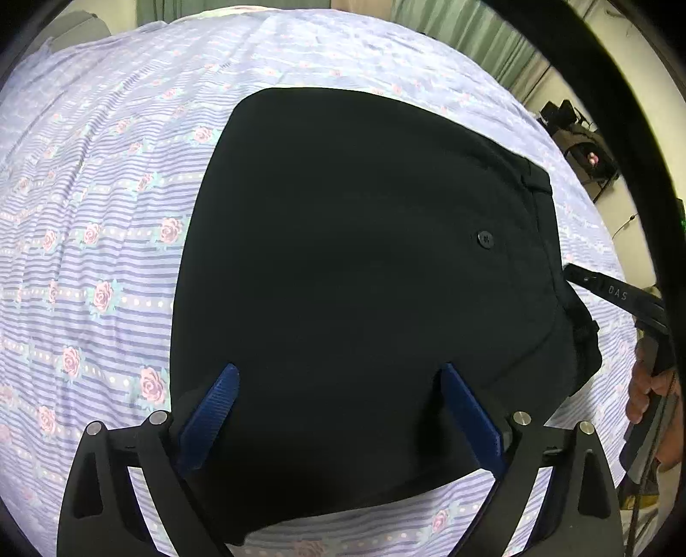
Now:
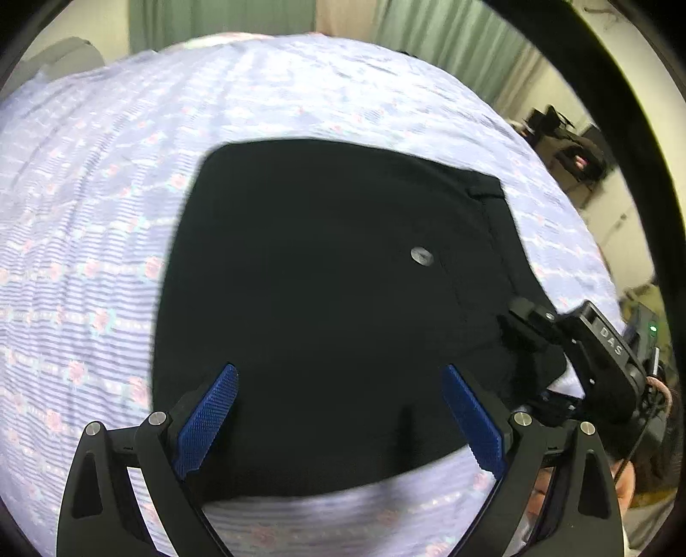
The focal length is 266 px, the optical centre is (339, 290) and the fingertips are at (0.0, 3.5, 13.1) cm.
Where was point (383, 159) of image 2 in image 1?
[439, 128]
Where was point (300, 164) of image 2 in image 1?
[350, 122]
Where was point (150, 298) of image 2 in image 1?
[166, 269]
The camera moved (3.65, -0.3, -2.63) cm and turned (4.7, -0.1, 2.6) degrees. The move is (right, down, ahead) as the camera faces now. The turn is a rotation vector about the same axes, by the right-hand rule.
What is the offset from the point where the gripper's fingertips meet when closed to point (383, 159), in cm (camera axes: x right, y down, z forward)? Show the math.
Match in image 1: (439, 128)
Lens distortion: too large to triangulate
Depth ≈ 24.0 cm
Right of the camera ≈ 4.3 cm
Down from the camera ≈ -13.1 cm
From the fingertips = (right, down, depth) - fingertips = (4.3, -13.1, 24.0) - (0.0, 3.5, 13.1) = (4.3, -16.6, 10.9) cm
Would closing now pinch that exact spot? no
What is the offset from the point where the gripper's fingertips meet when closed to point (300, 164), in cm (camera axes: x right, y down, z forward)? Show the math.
Match in image 1: (350, 122)
Lens distortion: too large to triangulate
Depth ≈ 21.5 cm
Right of the camera ≈ -3.5 cm
Down from the camera ≈ -11.2 cm
From the fingertips = (right, down, depth) - fingertips = (-3.5, -11.2, 21.5) - (0.0, 3.5, 13.1) = (-3.5, -14.7, 8.4) cm
Would closing now pinch that exact spot? no
